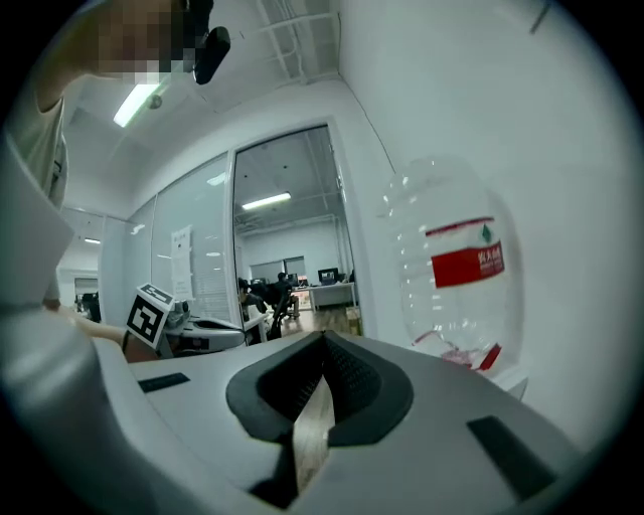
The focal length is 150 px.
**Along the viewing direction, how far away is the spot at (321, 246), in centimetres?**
468

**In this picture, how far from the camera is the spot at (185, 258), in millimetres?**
1104

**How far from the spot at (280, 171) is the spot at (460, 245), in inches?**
151

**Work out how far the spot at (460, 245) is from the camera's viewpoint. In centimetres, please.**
20

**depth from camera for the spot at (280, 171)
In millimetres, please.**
3232

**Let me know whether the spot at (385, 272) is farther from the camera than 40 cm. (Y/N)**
Y

